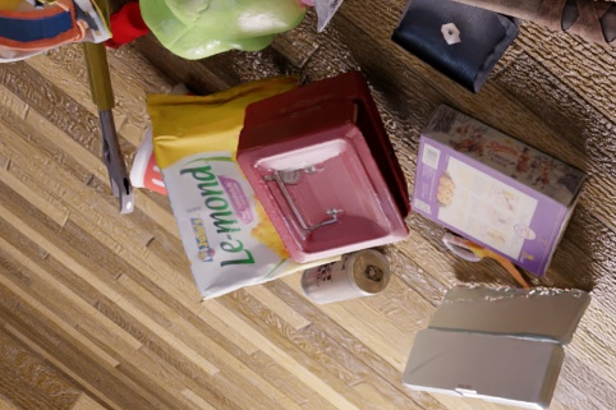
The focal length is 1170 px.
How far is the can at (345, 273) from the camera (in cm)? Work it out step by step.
Opposite edges: (301, 288), (390, 267)
Actual size ~ 10.9 cm
Size in the image = sqrt((390 - 301)**2 + (288 - 267)**2) = 91 px
Depth = focal length * actual size / size in the image = 1170 * 10.9 / 91 = 140.1 cm
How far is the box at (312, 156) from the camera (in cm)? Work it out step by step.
Opposite edges: (285, 90), (351, 253)
Actual size ~ 16.5 cm
Size in the image = sqrt((351 - 285)**2 + (253 - 90)**2) = 176 px
Depth = focal length * actual size / size in the image = 1170 * 16.5 / 176 = 109.7 cm
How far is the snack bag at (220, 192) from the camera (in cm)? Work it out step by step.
Opposite edges: (178, 92), (206, 300)
Actual size ~ 21.4 cm
Size in the image = sqrt((206 - 178)**2 + (300 - 92)**2) = 210 px
Depth = focal length * actual size / size in the image = 1170 * 21.4 / 210 = 119.2 cm
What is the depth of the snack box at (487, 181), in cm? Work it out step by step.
Opposite edges: (416, 154), (566, 227)
Actual size ~ 15.4 cm
Size in the image = sqrt((566 - 416)**2 + (227 - 154)**2) = 167 px
Depth = focal length * actual size / size in the image = 1170 * 15.4 / 167 = 107.9 cm
